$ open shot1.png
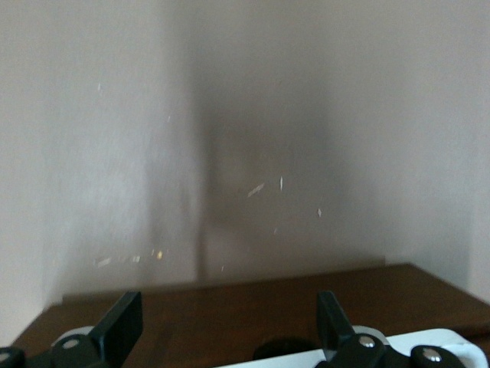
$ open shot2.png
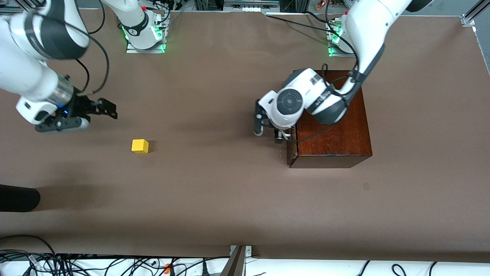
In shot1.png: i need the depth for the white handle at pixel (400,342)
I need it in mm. about 156 millimetres
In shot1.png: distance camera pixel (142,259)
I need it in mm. about 254 millimetres
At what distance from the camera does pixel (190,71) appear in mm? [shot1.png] about 243 millimetres
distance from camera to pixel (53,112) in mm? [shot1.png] about 227 millimetres
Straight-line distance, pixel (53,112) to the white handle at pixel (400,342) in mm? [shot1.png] about 279 millimetres
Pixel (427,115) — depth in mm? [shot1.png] about 290 millimetres
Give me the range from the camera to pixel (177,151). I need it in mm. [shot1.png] about 249 millimetres
